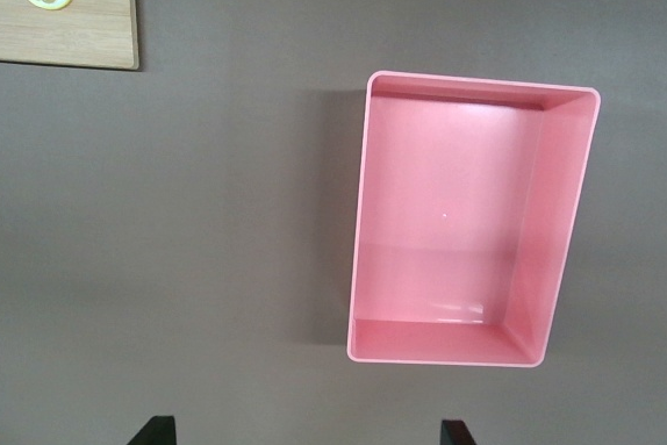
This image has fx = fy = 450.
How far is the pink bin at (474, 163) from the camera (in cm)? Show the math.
Physical size ≈ 25.0 cm
Edge pixels: (358, 215), (571, 232)
Apparent size = √((571 − 358)² + (232 − 215)²) = 214 px
Depth = focal length × physical size ÷ apparent size = 450 × 25.0 ÷ 214 = 52.6 cm
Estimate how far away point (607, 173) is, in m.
0.578
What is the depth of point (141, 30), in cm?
50.7
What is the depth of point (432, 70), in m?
0.533
